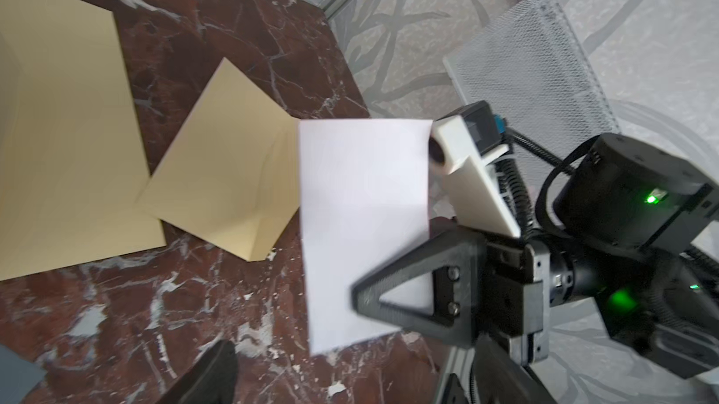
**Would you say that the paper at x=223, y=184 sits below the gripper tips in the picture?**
No

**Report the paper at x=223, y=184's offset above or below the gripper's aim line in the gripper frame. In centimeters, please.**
Down: 5.5 cm

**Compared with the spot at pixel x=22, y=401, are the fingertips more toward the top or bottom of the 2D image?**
Top

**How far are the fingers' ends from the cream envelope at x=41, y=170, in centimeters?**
25.1 cm

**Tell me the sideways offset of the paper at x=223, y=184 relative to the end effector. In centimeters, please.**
Left: 14.0 cm

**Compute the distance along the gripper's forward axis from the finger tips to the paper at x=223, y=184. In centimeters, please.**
21.8 cm

